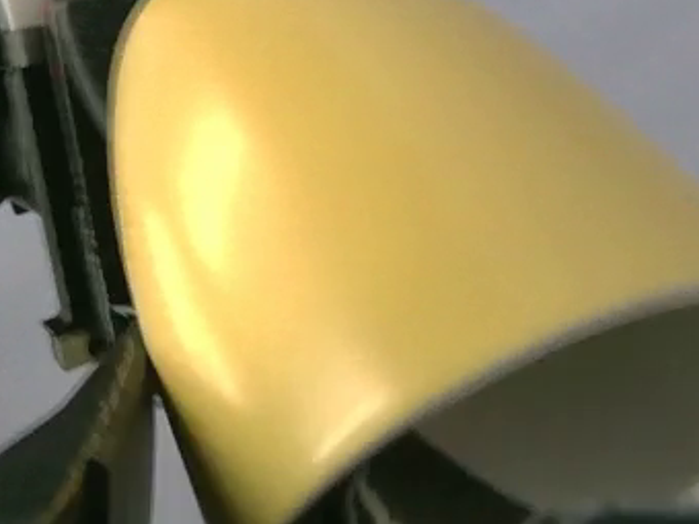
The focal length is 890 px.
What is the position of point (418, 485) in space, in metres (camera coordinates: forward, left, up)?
(0.083, -0.006, -0.020)

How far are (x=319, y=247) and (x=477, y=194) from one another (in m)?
0.02

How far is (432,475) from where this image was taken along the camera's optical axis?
8.7cm

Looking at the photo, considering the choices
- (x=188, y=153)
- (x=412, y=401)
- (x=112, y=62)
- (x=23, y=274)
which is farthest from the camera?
(x=23, y=274)

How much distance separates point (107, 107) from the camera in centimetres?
19.1

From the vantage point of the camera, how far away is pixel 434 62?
0.383 ft

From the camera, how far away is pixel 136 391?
11.3cm

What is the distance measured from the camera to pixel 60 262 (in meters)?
0.22

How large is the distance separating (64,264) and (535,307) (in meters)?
0.16

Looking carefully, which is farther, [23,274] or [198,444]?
[23,274]

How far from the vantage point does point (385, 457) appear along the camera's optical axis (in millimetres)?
91

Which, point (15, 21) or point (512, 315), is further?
point (15, 21)

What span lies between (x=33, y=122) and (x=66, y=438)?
0.14m

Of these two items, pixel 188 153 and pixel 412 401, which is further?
pixel 188 153

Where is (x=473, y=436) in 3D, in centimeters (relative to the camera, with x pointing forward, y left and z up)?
(14.2, -1.9, -2.7)

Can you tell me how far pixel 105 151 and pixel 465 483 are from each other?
0.480 ft

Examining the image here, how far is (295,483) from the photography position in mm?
95

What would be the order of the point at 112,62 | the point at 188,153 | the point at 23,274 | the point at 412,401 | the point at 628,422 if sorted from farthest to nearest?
the point at 23,274 → the point at 112,62 → the point at 628,422 → the point at 188,153 → the point at 412,401

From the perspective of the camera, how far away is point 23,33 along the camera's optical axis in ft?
0.68

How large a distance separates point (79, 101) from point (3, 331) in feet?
1.84

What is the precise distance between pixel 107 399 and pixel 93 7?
4.65 inches

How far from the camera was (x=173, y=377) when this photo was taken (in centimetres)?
11.3

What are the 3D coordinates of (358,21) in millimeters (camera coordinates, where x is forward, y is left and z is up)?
(122, -1, 33)
